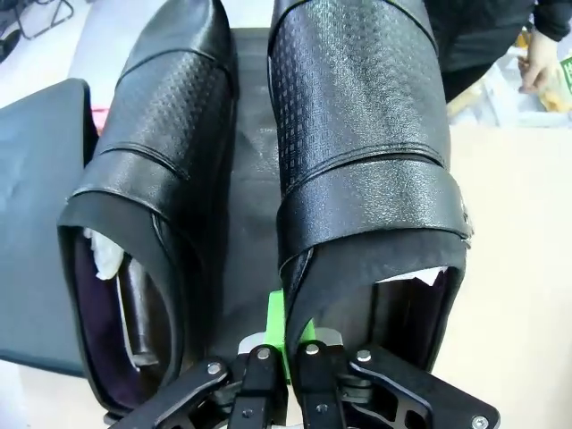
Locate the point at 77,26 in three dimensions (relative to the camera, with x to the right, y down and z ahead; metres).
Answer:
(-1.357, -1.248, 1.493)

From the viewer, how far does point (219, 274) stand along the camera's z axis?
0.223 m

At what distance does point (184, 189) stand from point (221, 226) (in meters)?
0.075

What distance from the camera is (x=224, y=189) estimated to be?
211mm

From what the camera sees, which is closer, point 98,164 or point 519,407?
point 98,164

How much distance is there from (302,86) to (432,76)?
2.12 inches

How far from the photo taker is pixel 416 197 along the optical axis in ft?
0.306

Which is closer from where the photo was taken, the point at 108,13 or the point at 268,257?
the point at 268,257

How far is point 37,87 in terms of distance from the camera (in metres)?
1.436

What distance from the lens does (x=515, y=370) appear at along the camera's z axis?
0.259m

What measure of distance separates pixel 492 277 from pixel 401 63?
26.4 centimetres

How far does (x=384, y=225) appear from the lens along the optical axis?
0.092m

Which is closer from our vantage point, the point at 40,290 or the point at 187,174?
the point at 187,174

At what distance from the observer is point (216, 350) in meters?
0.222

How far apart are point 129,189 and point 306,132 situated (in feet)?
0.253

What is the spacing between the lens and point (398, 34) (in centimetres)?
10.9

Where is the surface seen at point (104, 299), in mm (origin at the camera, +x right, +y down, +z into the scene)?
(-114, 49, 174)

